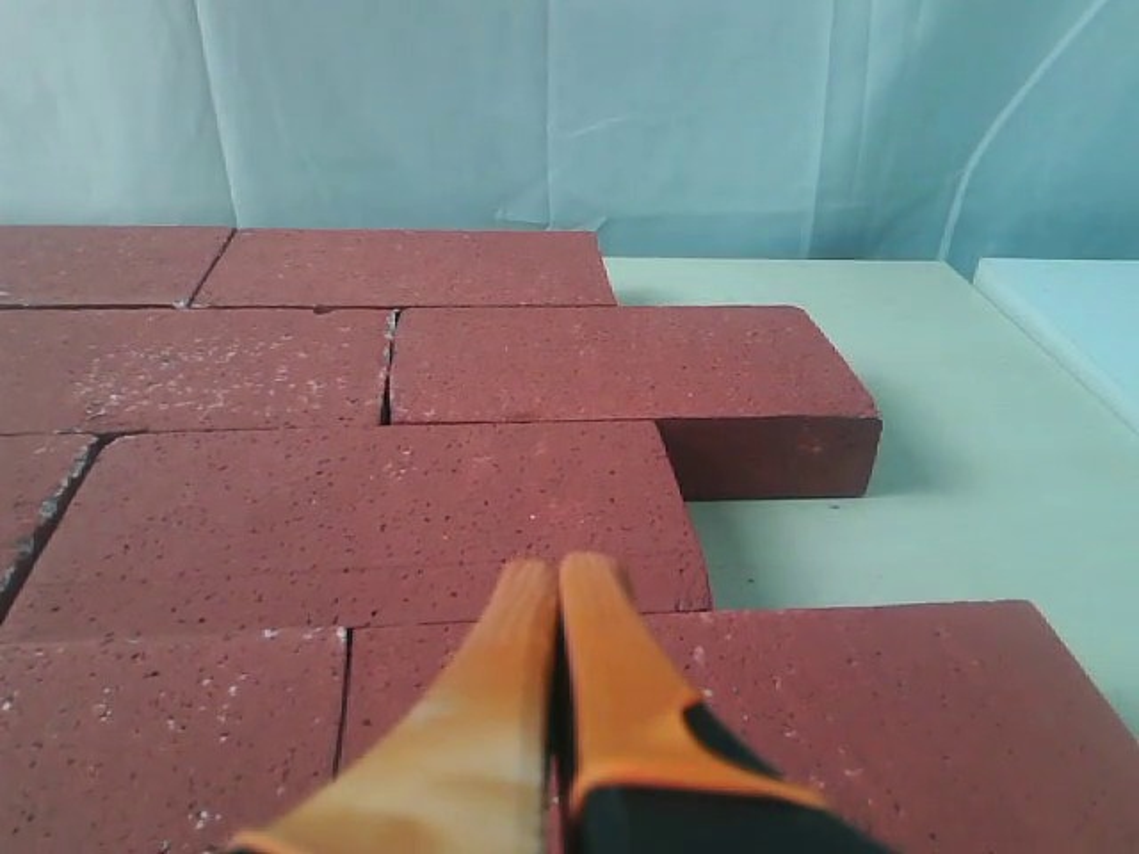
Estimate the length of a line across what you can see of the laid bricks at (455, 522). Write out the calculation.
Actual size ≈ 23.7 cm
Edge pixels: (52, 539), (686, 513)
Size in the image = √((686 − 52)² + (539 − 513)²) = 635 px
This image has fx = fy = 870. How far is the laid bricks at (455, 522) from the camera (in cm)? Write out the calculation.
Depth = focal length × actual size / size in the image = 870 × 23.7 / 635 = 32.5 cm
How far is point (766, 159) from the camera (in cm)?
69.7
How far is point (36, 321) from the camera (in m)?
0.46
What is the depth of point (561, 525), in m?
0.34
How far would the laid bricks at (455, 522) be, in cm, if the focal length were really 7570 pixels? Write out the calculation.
Depth = focal length × actual size / size in the image = 7570 × 23.7 / 635 = 282.5 cm
